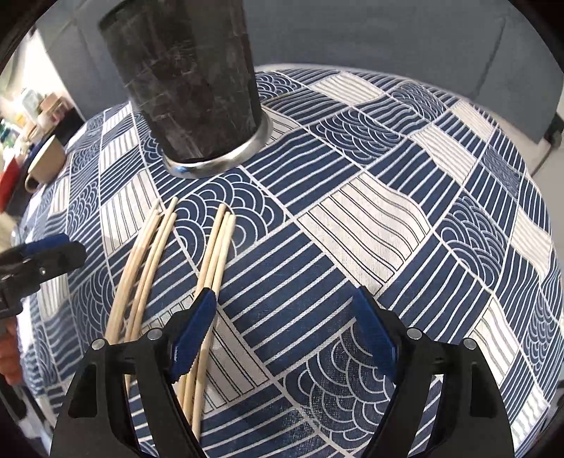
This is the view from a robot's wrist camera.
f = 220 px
Query: Given 65 millimeters, is the spot at <225, 143> nearer the camera than that?
Result: no
Query: I need the actual distance from the loose chopsticks at pixel <211, 253> to the dark cup at pixel <183, 84>, not the on-screen one. Answer in millimetres. No need to be exact. Tell me briefly.
Result: About 115 millimeters.
Query: Could you estimate how far the spot at <398, 263> is from the camera? Answer in millimetres. No need to be exact. Tell me briefly.
Result: Estimated at 126 millimeters.
Query: Between the bench at pixel <405, 211> and the spot at <338, 170>, how far is it? Answer in millimetres. No need to be exact. Tell me briefly.
Result: I get 62 millimeters.
Query: Is the bench at pixel <405, 211> at less than 60 millimeters from the camera?
Result: no
Query: Which is the more distant of the spot at <394, 165> and the dark cup at pixel <183, 84>? Tell me briefly.
Result: The spot at <394, 165> is the farther one.
